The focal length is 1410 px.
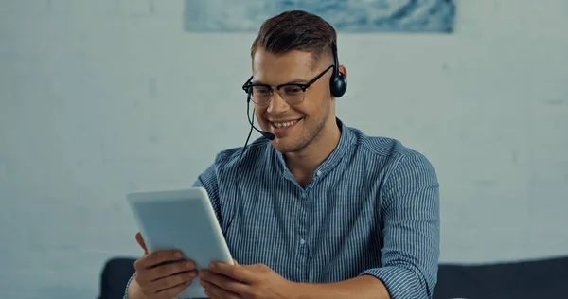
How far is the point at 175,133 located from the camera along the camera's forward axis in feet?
15.6

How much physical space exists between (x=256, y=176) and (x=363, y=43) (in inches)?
62.0

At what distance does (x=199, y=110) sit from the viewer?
186 inches

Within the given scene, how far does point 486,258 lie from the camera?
15.8 ft

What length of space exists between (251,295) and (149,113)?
240cm

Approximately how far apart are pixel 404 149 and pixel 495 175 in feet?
5.85

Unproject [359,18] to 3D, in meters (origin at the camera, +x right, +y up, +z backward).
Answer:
(0.25, 0.43, -4.65)

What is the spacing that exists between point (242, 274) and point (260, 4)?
7.72ft

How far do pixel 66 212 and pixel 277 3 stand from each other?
1.02 m

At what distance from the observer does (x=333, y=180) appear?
3.05 meters

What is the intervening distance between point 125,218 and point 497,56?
1370 millimetres

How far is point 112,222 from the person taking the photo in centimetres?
480

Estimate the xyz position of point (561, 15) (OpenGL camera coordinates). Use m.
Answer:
(0.94, 0.45, -4.75)

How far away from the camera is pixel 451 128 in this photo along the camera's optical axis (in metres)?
4.74

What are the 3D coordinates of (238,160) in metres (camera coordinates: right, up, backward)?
(-0.11, -0.02, -3.23)

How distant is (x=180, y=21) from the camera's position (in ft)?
15.3

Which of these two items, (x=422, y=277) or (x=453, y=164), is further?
(x=453, y=164)

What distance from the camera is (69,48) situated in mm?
4729

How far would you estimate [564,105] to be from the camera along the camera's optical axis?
15.7ft

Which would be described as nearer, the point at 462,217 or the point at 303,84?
the point at 303,84

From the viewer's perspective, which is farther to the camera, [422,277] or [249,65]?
[249,65]
